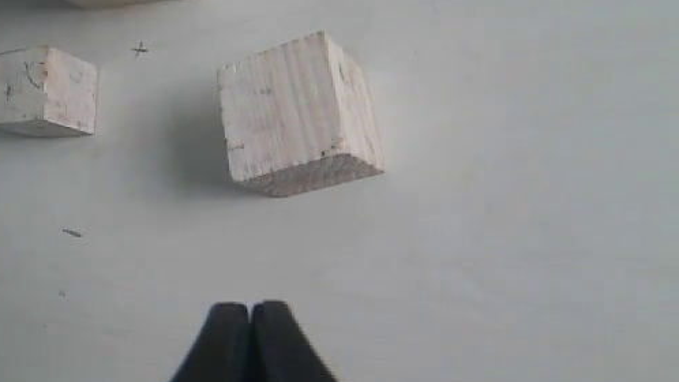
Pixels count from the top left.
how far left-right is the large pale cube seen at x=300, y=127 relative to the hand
Right by 2.3 cm.
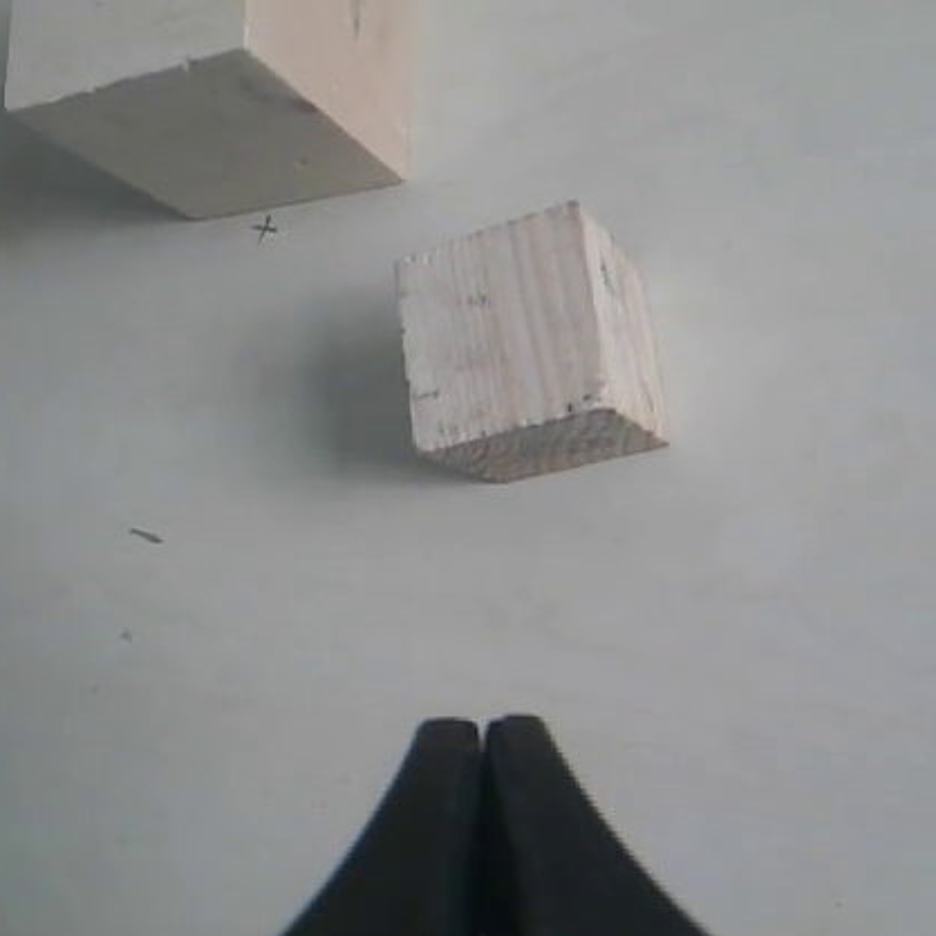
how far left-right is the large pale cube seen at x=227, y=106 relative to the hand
Left by 6.2 cm.
